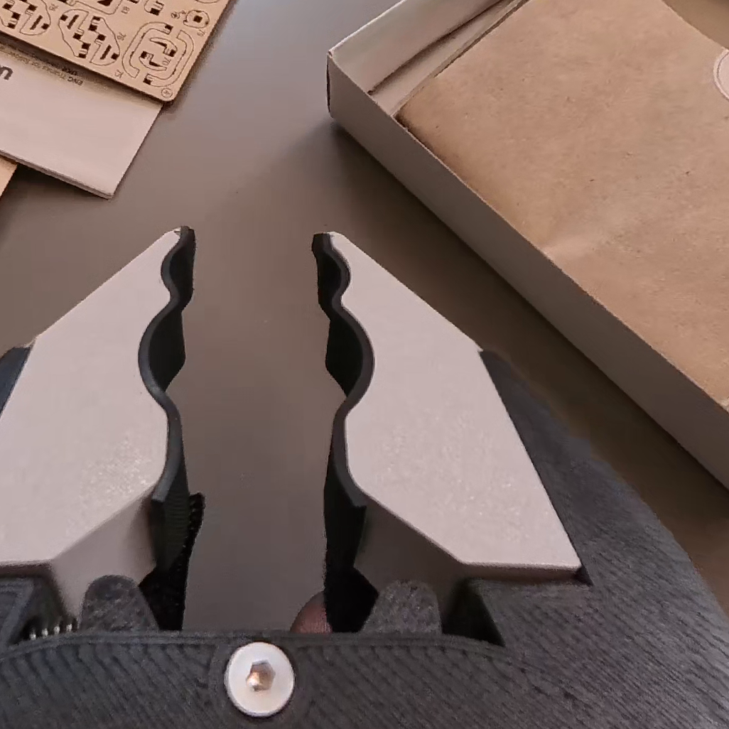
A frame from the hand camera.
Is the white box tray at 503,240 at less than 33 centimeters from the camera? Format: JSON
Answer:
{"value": true}
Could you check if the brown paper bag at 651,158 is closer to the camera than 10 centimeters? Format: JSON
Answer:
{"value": false}
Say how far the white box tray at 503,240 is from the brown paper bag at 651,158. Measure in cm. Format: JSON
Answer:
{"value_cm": 5.9}
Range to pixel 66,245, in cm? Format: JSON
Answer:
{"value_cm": 19.4}
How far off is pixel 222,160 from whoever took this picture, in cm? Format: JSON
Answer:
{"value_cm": 21.0}
